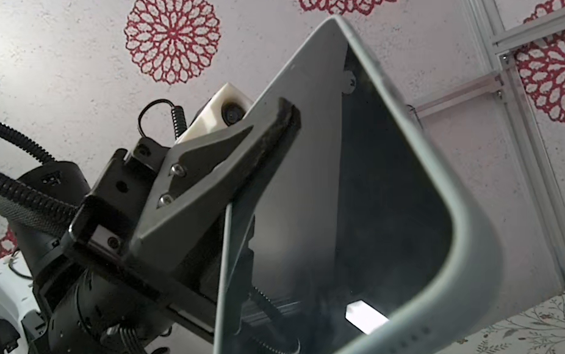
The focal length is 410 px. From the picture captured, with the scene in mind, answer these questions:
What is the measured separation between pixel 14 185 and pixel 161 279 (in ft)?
0.36

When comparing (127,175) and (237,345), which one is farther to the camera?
(127,175)

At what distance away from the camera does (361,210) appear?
99 mm

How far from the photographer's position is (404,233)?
0.08 metres

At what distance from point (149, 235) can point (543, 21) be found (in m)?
0.76

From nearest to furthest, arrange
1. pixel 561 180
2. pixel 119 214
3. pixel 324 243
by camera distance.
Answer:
pixel 324 243 < pixel 119 214 < pixel 561 180

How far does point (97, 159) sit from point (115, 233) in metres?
0.54

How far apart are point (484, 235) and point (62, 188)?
247 millimetres

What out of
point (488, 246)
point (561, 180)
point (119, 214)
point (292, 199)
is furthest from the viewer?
point (561, 180)

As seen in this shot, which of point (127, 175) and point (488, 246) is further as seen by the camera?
point (127, 175)

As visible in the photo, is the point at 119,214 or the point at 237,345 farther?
the point at 119,214

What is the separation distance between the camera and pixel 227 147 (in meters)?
0.18

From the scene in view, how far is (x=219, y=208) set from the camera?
0.17 meters

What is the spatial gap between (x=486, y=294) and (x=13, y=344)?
1.699 feet

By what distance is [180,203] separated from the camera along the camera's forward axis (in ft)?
0.55

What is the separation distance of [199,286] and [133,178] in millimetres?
61

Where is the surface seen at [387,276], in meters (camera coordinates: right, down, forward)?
(0.018, 0.017, 0.081)

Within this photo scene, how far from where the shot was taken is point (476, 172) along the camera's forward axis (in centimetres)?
84.5

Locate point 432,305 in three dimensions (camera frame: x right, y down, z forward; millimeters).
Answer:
(23, 19, 71)

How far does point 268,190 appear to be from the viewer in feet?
0.52

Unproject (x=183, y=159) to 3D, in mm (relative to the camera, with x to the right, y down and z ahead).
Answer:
(-49, -8, 197)

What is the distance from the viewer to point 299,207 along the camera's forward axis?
0.13 metres

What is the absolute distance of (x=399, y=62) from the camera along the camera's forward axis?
803mm
